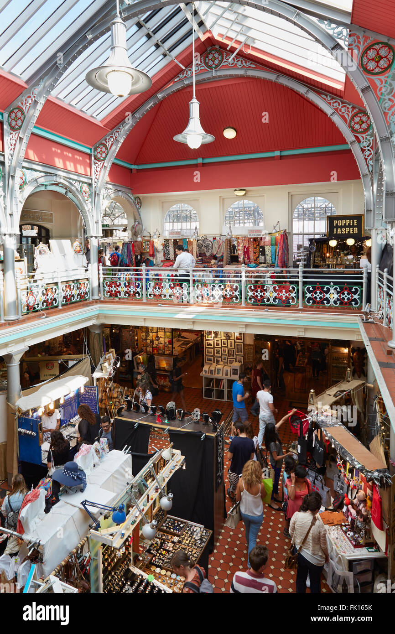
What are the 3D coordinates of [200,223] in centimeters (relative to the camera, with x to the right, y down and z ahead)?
(12, -337, 1412)

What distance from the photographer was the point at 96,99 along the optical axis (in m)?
9.89

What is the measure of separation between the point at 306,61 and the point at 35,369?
38.0 feet

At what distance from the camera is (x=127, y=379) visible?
555 inches

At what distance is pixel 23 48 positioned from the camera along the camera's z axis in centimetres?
738

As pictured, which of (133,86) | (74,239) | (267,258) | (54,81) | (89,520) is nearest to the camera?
(89,520)

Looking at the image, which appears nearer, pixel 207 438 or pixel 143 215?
pixel 207 438

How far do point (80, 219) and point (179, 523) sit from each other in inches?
513

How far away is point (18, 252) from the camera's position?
533 inches

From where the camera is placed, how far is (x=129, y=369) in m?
14.1

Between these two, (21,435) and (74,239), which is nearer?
(21,435)

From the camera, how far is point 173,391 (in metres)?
10.8

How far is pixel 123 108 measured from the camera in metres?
10.5

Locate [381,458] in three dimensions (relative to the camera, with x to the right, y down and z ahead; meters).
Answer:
(2.38, 1.82, 5.07)

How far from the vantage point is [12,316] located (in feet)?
27.3

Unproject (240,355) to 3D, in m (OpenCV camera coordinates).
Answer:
(1.37, 1.24, 12.59)

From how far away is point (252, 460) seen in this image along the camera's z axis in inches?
200

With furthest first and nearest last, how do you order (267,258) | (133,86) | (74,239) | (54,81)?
1. (74,239)
2. (267,258)
3. (54,81)
4. (133,86)

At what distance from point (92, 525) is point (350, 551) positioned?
2991 mm

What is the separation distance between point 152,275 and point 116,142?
164 inches

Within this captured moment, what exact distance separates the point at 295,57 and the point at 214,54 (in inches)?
98.0

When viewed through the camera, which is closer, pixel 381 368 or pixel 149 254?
pixel 381 368

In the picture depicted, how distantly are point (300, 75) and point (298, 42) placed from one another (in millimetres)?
723
